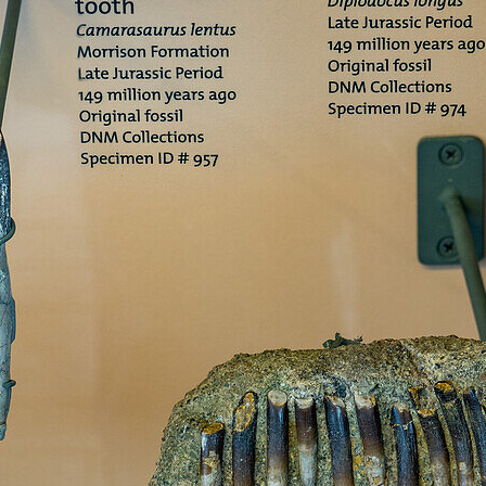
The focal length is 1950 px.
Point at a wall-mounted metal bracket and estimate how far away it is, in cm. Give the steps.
Pixel: (457, 177)
Edge pixels: (442, 264), (455, 137)
Size in the image = sqrt((455 - 442)^2 + (264 - 137)^2) = 128 px
Real size ≈ 5.1 cm
Distance = focal length * real size / size in the image = 1950 * 5.1 / 128 = 77.7 cm
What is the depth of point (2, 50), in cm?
72.1
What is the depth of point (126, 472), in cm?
76.4
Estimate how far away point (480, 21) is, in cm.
73.7
